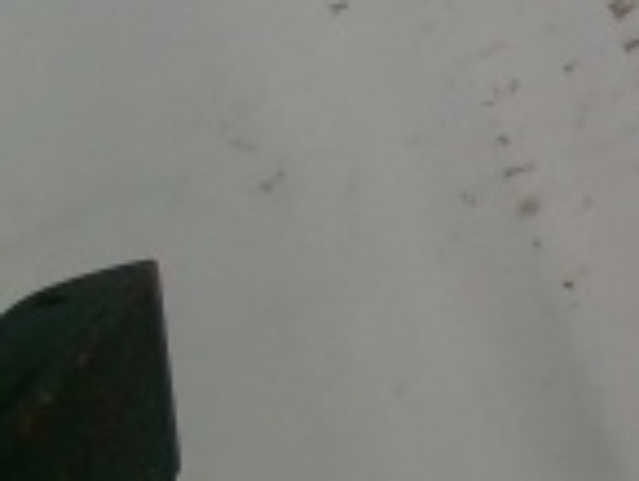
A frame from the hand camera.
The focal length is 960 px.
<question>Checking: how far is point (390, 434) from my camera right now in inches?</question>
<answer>9.6 inches.</answer>
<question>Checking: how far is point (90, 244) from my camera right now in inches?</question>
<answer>10.6 inches.</answer>
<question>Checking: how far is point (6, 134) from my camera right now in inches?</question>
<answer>11.0 inches.</answer>
